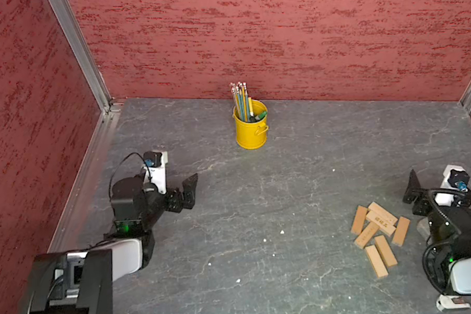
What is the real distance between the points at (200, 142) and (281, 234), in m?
0.379
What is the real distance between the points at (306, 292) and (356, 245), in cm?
17.2
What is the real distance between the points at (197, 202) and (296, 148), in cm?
32.7
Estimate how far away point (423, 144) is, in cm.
113.9
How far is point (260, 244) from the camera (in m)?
0.931
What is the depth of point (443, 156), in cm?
111.4
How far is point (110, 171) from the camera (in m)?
1.068
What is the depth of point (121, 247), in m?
0.609
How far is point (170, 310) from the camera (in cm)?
83.3
